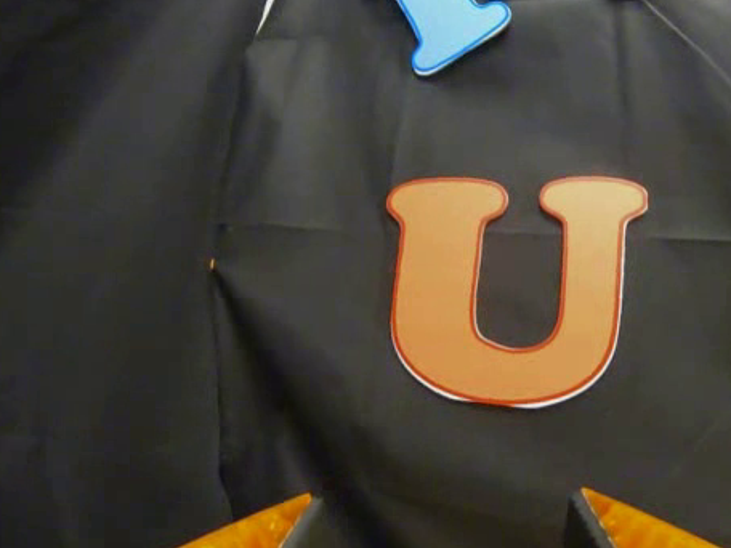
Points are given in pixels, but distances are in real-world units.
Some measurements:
Going straight from the spot at 76,92 to the spot at 675,462 covers 874 millimetres.
Comparing the spot at 185,74 with the spot at 528,324, the object at greater depth is the spot at 185,74.
The straight-line distance between the spot at 45,199 and the spot at 324,428 is 489 millimetres.
The spot at 185,74 and the spot at 528,324 are 617 millimetres apart.
As for the spot at 324,428 and the spot at 667,543, the farther away is the spot at 324,428.
The spot at 675,462 has a depth from the camera of 403 millimetres.
The estimated depth of the spot at 76,92 from the camera is 572 millimetres.
